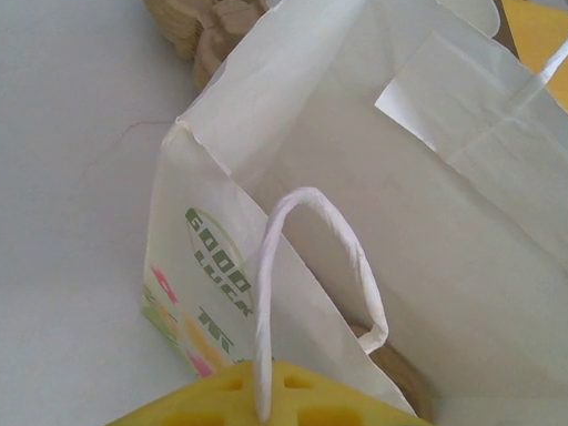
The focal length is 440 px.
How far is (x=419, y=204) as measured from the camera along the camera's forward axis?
0.750 feet

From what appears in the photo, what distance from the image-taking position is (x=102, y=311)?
1.059 feet

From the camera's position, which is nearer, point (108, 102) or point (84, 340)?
point (84, 340)

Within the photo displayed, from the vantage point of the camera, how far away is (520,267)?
0.705ft

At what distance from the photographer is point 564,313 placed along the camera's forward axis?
21.4 cm

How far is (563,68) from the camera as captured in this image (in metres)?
0.585

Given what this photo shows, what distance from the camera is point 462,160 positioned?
0.194 meters

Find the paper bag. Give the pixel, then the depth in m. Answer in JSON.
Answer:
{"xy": [401, 234], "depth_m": 0.250}

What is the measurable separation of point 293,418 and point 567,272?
7.21 inches

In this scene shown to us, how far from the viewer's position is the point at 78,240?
0.337 metres

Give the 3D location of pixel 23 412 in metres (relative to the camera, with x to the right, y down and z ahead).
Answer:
(-0.177, 0.136, 0.281)

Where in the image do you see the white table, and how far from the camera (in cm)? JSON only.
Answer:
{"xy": [12, 234], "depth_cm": 32.2}

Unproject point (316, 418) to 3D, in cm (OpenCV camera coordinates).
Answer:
(0.5, 3.4, 7.2)

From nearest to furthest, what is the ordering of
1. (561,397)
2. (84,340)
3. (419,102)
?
(419,102)
(561,397)
(84,340)

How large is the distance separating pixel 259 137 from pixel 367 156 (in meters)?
0.059

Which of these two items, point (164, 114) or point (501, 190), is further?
point (164, 114)

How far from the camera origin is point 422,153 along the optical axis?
0.683 feet

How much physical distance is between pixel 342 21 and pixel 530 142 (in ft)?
0.280

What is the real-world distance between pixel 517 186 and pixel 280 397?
0.155 m
